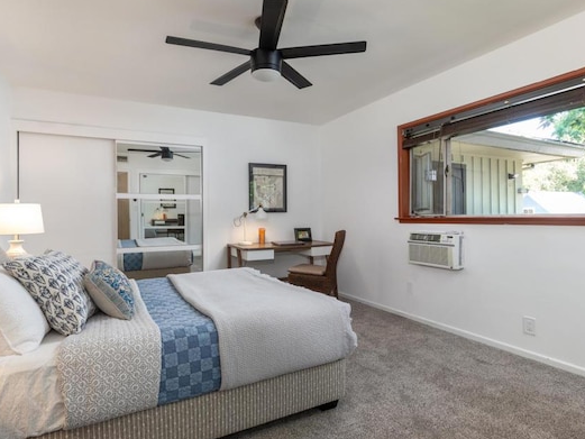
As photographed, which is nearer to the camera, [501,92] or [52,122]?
[501,92]

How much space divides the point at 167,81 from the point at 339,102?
1960 mm

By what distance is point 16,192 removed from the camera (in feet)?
10.8

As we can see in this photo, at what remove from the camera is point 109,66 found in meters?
2.87

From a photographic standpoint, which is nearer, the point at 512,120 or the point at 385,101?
the point at 512,120

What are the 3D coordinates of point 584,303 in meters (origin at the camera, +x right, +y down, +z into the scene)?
(1.97, 0.57, 2.46)

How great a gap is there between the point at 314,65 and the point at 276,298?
2109mm

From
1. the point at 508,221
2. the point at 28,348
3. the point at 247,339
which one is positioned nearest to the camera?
the point at 28,348

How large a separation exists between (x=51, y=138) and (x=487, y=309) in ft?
15.1

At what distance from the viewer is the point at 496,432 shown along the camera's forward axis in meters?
1.81

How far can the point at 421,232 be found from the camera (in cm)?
346

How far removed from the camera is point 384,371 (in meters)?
2.43

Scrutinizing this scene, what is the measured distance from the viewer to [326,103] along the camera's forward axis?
160 inches

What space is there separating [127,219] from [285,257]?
2.19 metres

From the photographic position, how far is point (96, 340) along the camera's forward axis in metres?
1.34

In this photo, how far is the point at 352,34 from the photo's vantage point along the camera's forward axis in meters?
2.53

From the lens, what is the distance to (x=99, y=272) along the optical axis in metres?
1.74

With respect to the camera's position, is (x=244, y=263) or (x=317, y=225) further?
(x=317, y=225)

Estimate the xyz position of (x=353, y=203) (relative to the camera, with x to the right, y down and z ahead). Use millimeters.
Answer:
(771, -203, 4435)

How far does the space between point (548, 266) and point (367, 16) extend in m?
2.22

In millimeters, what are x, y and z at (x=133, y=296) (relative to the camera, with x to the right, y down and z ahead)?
(-890, 432, 1809)

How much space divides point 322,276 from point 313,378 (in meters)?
1.93

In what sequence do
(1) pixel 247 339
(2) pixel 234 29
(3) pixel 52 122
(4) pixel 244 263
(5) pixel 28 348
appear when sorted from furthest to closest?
(4) pixel 244 263
(3) pixel 52 122
(2) pixel 234 29
(1) pixel 247 339
(5) pixel 28 348
